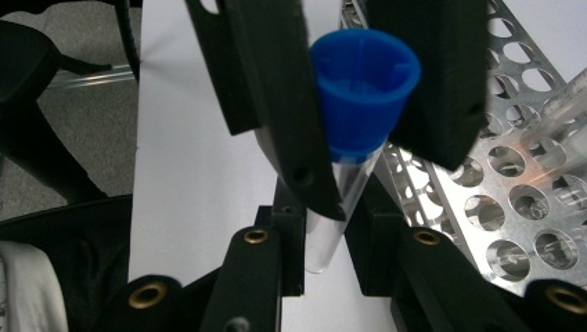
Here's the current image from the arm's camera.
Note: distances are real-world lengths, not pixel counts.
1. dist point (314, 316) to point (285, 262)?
about 5.7 inches
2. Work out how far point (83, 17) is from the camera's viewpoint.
about 52.2 inches
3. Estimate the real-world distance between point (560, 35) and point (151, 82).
about 15.9 inches
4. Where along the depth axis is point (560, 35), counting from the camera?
about 11.7 inches
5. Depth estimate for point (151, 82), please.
about 11.3 inches
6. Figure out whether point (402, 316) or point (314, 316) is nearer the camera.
point (402, 316)
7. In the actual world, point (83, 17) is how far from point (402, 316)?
about 68.0 inches
